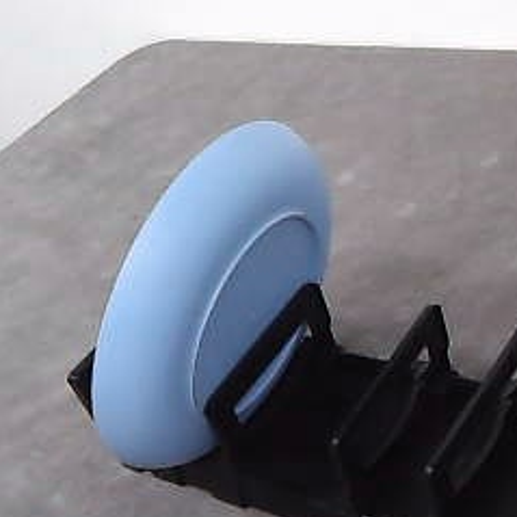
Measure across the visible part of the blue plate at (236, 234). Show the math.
Actual size ≈ 18.4 cm
Opposite edges: (106, 445), (303, 143)
Apparent size = sqrt((303 - 106)^2 + (445 - 143)^2) = 361 px
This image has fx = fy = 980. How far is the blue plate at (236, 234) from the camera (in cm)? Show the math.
Depth = focal length * actual size / apparent size = 980 * 18.4 / 361 = 50.0 cm
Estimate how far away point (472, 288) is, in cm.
63.1
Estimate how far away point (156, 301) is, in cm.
44.2
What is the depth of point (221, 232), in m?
0.455
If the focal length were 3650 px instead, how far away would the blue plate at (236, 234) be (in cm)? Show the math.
Depth = focal length * actual size / apparent size = 3650 * 18.4 / 361 = 186.0 cm
